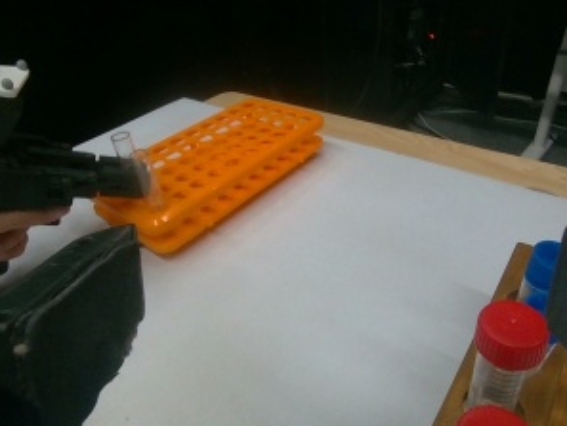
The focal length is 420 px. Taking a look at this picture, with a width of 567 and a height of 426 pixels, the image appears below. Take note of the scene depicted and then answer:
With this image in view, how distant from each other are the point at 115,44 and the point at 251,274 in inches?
42.93

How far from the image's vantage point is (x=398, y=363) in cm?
26.4

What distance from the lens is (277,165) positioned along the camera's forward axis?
444 millimetres

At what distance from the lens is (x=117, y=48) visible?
3.934ft

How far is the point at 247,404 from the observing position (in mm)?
255

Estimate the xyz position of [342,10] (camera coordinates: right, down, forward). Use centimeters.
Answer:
(22.0, -74.7, 152.5)

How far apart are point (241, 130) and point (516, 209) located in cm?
29.2

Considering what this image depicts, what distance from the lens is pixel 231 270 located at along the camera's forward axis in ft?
1.162

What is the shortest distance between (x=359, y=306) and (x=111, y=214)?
0.793ft

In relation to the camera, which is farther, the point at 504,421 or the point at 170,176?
the point at 170,176

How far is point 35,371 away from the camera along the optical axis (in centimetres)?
5.9

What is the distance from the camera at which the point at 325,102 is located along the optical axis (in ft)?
5.889

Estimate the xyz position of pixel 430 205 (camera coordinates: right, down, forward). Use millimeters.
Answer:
(142, -7, 395)

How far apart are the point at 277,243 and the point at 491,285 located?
0.178 m

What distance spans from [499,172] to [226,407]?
384mm

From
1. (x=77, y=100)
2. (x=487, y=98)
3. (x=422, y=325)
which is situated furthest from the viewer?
(x=487, y=98)

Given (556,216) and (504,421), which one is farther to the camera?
(556,216)

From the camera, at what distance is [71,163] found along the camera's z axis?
1.123 ft

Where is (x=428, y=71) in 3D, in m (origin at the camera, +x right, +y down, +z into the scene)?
(0.677, -0.658, 1.907)

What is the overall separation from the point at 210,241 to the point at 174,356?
0.404ft

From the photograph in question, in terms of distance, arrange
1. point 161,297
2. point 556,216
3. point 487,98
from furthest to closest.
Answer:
point 487,98 > point 556,216 > point 161,297

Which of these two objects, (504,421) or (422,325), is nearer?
(504,421)

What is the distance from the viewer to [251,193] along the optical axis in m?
0.417
